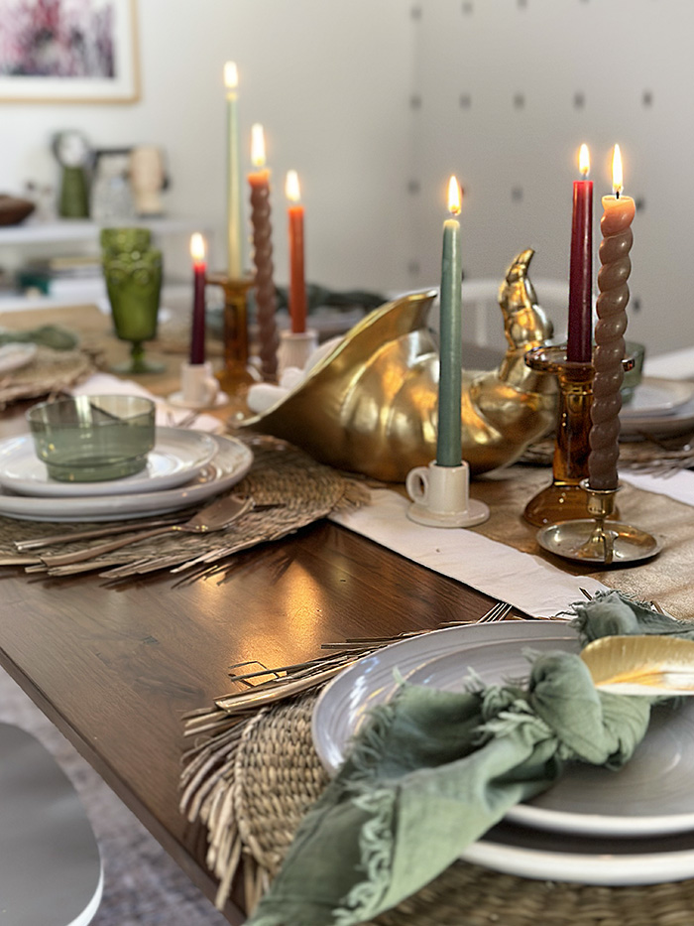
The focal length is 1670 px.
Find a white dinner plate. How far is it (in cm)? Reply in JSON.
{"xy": [404, 658], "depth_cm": 110.6}
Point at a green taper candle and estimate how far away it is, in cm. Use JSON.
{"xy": [450, 339], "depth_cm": 139.7}
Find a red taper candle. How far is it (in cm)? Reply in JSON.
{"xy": [582, 268], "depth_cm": 136.1}
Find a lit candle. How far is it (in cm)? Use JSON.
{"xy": [609, 332], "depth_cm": 129.8}
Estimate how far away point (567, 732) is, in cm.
97.3
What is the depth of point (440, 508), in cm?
143.9
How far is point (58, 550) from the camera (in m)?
1.385
